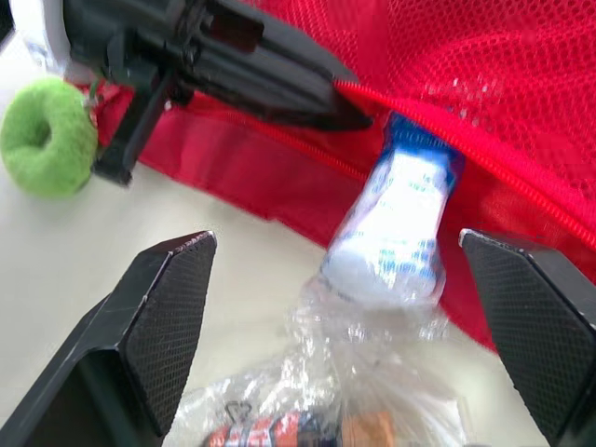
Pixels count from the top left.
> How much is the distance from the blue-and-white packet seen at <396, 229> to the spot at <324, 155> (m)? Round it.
0.06 m
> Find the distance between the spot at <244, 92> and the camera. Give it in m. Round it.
0.13 m
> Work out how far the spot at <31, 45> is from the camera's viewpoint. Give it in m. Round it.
0.13 m
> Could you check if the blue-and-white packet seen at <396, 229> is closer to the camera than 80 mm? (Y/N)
N
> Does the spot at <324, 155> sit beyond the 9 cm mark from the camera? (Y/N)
Y
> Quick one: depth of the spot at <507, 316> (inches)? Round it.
3 in
